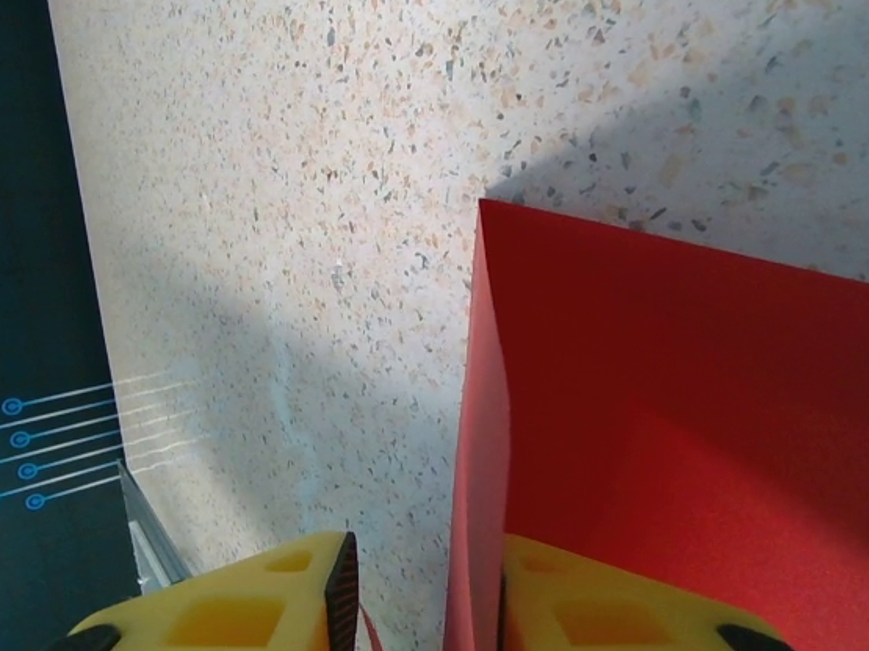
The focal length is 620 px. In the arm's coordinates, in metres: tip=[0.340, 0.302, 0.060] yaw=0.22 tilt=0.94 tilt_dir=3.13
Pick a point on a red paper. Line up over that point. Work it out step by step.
Red paper: pixel (703, 437)
Spot straight below the gripper: (606, 469)
Error right in the image: about 0.018 m
Error up in the image: about 0.013 m
Image right, in the arm's axes = (cos(yaw), sin(yaw)) = (cos(0.22), sin(0.22)) = (0.976, 0.218)
Image up, in the arm's axes = (-sin(yaw), cos(yaw)) = (-0.218, 0.976)
Move = error right * image right + error up * image up = 0.018 * (0.976, 0.218) + 0.013 * (-0.218, 0.976) = (0.015, 0.017) m
Goal = tip + move = (0.340, 0.302) + (0.015, 0.017) = (0.355, 0.319) m
Length of the move = sqrt(0.015^2 + 0.017^2) = 0.023 m
Lined up to begin with (within 0.02 m)? 0.023 >= 0.02, so no
